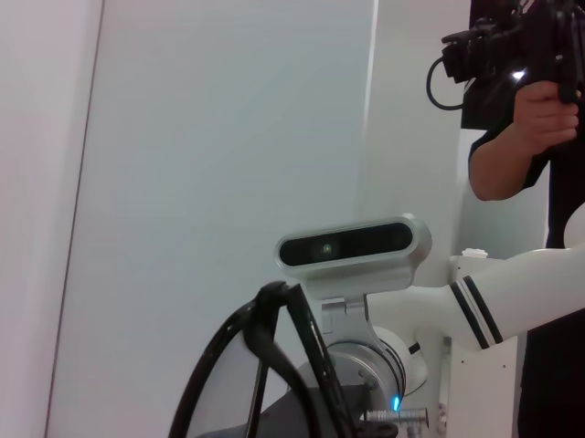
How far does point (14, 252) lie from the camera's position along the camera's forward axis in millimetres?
636

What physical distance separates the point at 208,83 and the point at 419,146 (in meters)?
1.096

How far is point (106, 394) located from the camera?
0.753m

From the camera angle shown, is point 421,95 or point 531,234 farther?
point 531,234

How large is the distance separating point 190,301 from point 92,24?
1.313 feet

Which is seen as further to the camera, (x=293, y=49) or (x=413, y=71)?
(x=413, y=71)

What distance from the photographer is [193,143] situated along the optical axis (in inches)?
29.76

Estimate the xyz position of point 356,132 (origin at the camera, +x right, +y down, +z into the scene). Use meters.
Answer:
(0.093, -0.118, 0.736)

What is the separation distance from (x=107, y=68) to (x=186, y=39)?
4.64 inches

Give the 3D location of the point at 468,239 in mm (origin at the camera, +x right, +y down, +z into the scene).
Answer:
(694, 69, 2135)

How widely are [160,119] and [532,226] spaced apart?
5.701ft

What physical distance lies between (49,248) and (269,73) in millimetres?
365

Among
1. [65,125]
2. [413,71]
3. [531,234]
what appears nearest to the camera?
[65,125]

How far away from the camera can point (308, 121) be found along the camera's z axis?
0.742m

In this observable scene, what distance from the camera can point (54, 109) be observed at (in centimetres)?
69.0

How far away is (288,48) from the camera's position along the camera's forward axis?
2.458ft

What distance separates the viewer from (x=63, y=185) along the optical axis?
2.392 ft

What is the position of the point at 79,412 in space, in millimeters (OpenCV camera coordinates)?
(-278, 258, 755)

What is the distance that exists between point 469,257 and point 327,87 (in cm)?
126.6

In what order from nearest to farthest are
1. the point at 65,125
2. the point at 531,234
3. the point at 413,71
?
the point at 65,125 < the point at 413,71 < the point at 531,234

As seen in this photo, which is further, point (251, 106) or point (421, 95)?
point (421, 95)

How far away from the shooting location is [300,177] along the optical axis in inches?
29.13

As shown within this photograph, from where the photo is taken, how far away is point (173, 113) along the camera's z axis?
2.497 feet
